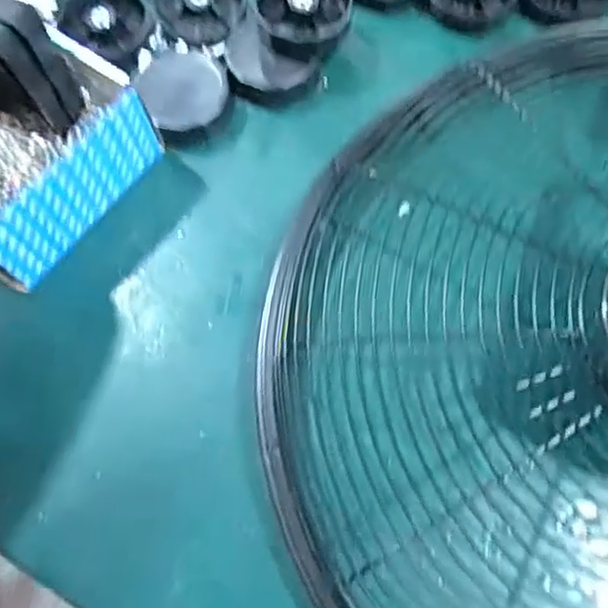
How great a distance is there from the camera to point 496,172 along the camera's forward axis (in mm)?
412

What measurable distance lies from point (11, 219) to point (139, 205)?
3.48 inches

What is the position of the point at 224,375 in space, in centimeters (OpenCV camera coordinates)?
(-4.7, 4.1, 39.3)

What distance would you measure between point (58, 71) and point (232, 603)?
31.4cm

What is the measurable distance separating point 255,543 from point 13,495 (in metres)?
0.14

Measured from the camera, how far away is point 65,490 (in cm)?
37.7

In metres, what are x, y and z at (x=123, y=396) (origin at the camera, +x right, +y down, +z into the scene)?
(-0.105, 0.053, 0.393)

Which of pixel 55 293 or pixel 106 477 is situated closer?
pixel 106 477

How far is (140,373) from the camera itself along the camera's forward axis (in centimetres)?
39.6

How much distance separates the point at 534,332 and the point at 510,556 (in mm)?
120

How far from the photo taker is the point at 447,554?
35.1cm

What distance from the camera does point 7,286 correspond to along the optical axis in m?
0.41

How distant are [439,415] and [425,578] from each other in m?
0.08

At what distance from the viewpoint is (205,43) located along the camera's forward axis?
456 mm

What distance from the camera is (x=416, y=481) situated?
14.32 inches

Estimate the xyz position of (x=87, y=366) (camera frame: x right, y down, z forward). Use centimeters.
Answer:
(-12.9, 3.6, 40.0)

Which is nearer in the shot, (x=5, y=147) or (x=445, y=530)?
(x=445, y=530)

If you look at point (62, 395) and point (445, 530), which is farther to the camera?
point (62, 395)

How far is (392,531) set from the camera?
358 mm

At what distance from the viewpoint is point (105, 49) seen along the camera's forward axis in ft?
1.51

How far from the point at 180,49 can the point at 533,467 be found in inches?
14.24
